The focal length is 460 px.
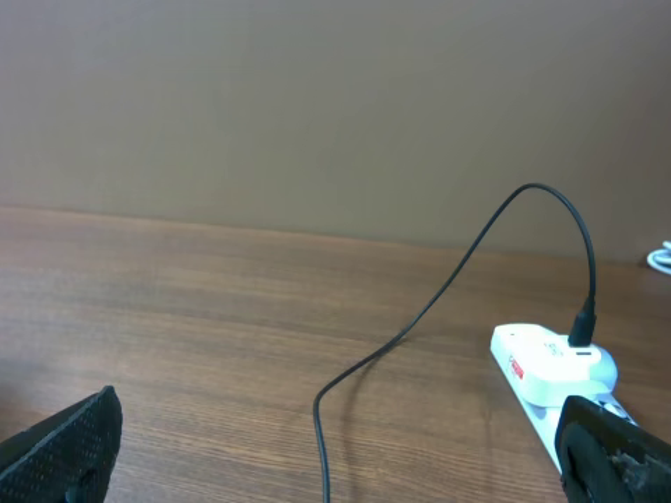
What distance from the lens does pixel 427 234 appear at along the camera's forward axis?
0.62 metres

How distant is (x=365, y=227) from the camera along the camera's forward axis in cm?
63.2

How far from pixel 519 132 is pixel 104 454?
559 millimetres

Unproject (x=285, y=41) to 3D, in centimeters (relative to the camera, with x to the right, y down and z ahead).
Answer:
(-6.0, -25.4, 54.4)

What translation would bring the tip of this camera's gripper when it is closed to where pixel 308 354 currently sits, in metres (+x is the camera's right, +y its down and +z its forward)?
(-0.025, 0.057, 0.312)

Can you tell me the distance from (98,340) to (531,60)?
54.0cm

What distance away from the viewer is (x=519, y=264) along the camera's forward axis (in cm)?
57.8

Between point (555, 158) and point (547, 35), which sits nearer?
point (547, 35)

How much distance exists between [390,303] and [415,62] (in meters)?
0.28

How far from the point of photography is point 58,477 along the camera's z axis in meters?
0.07

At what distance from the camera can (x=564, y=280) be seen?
1.779 ft

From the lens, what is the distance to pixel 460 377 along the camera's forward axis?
1.256 ft

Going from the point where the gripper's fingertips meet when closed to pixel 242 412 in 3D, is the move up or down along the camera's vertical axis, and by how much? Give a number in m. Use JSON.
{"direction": "down", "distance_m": 0.087}

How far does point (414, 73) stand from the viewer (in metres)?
0.54

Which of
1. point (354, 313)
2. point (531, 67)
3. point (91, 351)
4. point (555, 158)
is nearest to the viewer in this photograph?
point (91, 351)

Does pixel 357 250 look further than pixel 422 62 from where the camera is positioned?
Yes

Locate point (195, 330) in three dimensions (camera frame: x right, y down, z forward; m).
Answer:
(-0.134, 0.075, 0.433)

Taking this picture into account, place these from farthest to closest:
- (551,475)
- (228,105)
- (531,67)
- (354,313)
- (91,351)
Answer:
(228,105)
(531,67)
(354,313)
(91,351)
(551,475)

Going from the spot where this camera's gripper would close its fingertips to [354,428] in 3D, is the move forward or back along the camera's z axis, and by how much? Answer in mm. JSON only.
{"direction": "forward", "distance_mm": 236}

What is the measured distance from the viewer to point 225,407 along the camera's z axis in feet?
1.13

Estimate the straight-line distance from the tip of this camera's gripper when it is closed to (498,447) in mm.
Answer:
271

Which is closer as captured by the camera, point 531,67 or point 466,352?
point 466,352

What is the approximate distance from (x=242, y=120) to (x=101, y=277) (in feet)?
0.85

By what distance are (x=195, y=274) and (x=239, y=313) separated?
0.11 m

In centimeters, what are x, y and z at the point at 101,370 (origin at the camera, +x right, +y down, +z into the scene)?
(-19.6, 10.0, 37.9)

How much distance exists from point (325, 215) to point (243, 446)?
373 millimetres

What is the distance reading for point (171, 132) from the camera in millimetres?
619
